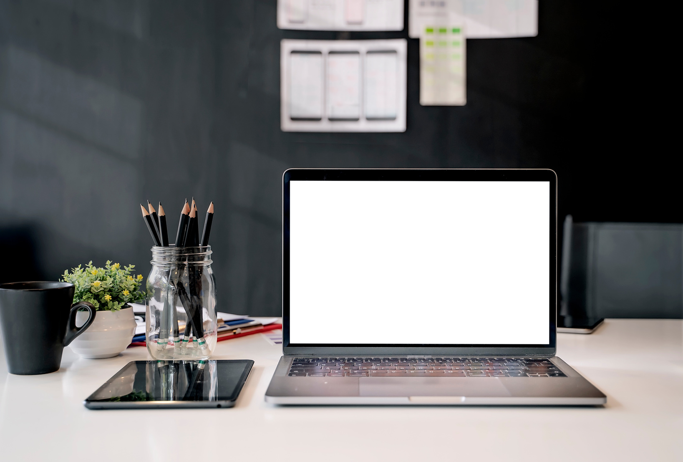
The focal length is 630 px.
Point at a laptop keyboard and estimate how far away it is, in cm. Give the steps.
Pixel: (422, 367)
Edges: (291, 367), (565, 376)
Span in pixels = √((565 − 291)² + (376 − 367)²) = 274 px
True span ≈ 28.2 cm
Depth = focal length × true span ÷ span in pixels = 630 × 28.2 ÷ 274 = 64.8 cm
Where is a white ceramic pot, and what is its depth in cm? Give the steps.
Pixel: (104, 333)
Edges: (71, 349), (134, 318)
Span in pixels = √((134 − 71)² + (349 − 318)²) = 70 px
True span ≈ 7.9 cm
Depth = focal length × true span ÷ span in pixels = 630 × 7.9 ÷ 70 = 71.1 cm
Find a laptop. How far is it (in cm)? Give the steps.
Pixel: (421, 289)
Edges: (282, 273), (555, 308)
Span in pixels = √((555 − 282)² + (308 − 273)²) = 275 px
True span ≈ 30.5 cm
Depth = focal length × true span ÷ span in pixels = 630 × 30.5 ÷ 275 = 69.9 cm
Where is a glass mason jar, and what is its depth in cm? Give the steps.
Pixel: (181, 303)
Edges: (181, 247), (181, 358)
Span in pixels = 358 − 247 = 111 px
True span ≈ 12.4 cm
Depth = focal length × true span ÷ span in pixels = 630 × 12.4 ÷ 111 = 70.4 cm
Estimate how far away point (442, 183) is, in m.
0.703
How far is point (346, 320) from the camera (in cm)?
69.3
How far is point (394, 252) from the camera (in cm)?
70.2
